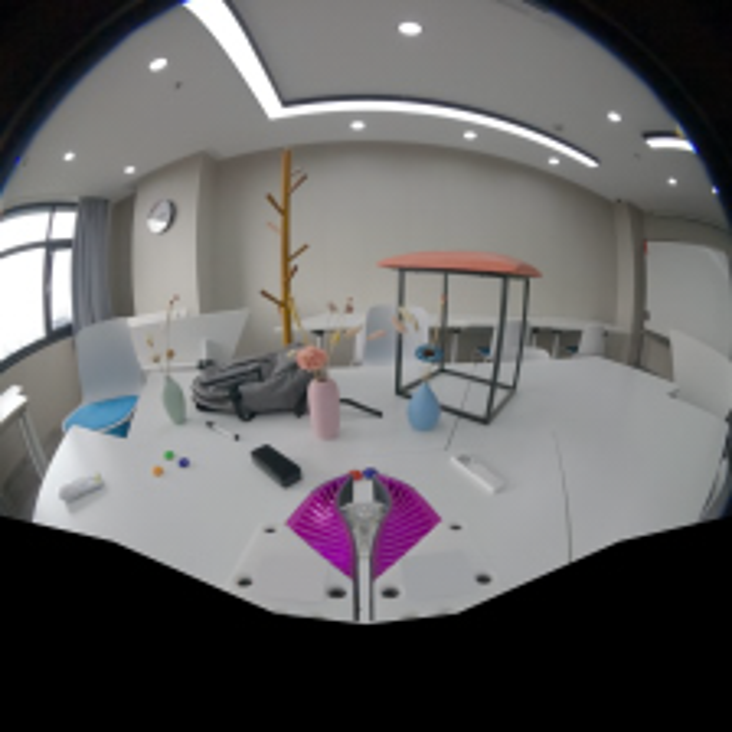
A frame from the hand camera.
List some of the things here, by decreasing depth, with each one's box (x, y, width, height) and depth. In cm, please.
- blue and white chair: [565, 324, 40, 32]; 276.3 cm
- round wall clock: [147, 199, 29, 36]; 223.0 cm
- blue and white chair: [353, 304, 78, 62]; 194.2 cm
- wooden coat rack: [261, 150, 46, 196]; 128.3 cm
- gray backpack: [193, 346, 121, 76]; 87.4 cm
- blue vase: [408, 382, 33, 49]; 79.2 cm
- green vase: [163, 376, 23, 49]; 78.3 cm
- pink vase: [307, 379, 33, 62]; 73.9 cm
- white remote control: [451, 454, 56, 39]; 60.2 cm

